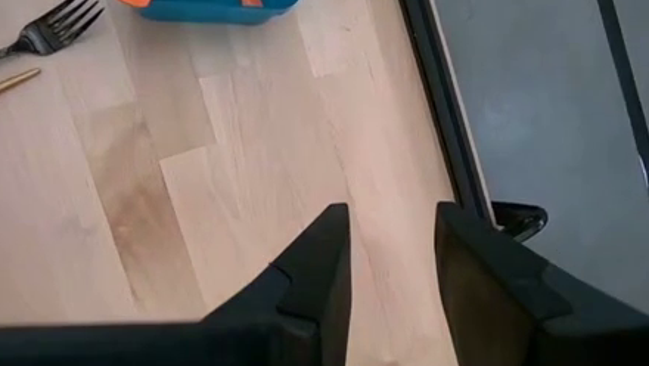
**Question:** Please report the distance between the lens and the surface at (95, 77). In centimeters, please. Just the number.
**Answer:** 36.1

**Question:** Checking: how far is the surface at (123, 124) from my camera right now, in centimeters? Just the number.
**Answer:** 36.8

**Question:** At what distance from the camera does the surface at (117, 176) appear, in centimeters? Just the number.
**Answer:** 36.8

